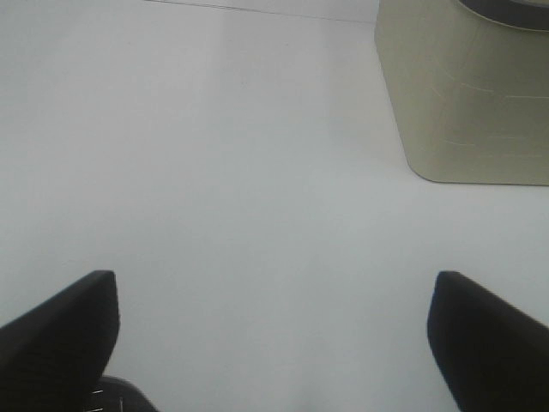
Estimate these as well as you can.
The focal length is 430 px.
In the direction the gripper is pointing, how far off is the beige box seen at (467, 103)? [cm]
around 27.8 centimetres
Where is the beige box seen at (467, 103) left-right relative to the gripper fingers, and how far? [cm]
17.6 centimetres to the right
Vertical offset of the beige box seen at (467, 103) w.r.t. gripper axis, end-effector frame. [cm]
0.9 centimetres up
